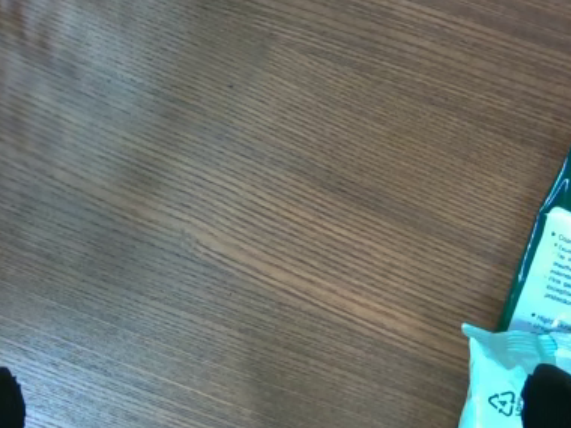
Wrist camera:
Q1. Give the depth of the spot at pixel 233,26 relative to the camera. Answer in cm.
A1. 21.4

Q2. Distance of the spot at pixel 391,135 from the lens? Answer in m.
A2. 0.213

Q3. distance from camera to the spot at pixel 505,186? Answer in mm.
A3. 212

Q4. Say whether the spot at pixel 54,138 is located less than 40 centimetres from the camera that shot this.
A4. yes

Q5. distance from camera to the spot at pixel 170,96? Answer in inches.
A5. 8.5

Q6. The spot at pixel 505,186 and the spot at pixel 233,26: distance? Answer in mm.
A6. 137

